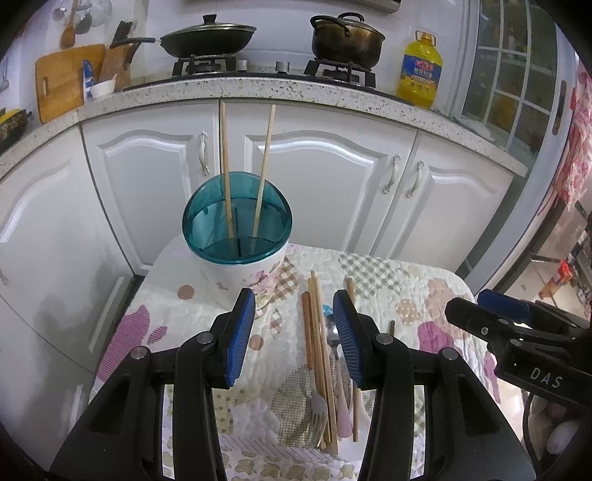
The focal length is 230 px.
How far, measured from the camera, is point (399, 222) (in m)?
0.604

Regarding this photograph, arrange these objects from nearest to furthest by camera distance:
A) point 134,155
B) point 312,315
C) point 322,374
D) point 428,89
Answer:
point 322,374 → point 312,315 → point 134,155 → point 428,89

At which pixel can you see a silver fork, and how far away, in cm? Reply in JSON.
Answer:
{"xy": [319, 406], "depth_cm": 20.1}

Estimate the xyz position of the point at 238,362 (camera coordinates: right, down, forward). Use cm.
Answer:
(-2.1, 4.6, 7.6)

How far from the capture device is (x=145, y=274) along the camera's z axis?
78.9 cm

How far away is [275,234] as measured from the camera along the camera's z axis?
264 millimetres

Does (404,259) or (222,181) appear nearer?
(222,181)

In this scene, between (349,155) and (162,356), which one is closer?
(162,356)

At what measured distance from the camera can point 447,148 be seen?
1.435 ft

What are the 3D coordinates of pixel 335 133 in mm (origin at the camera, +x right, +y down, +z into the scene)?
(91, -231, 443)

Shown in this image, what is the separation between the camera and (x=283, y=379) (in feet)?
0.743

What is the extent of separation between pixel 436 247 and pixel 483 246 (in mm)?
247

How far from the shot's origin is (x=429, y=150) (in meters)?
0.449

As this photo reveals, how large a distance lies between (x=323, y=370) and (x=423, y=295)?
220mm

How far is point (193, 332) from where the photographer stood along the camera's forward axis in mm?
254

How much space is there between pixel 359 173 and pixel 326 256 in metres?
0.246

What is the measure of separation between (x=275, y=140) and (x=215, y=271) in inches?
13.81

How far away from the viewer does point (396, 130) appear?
42.4 cm
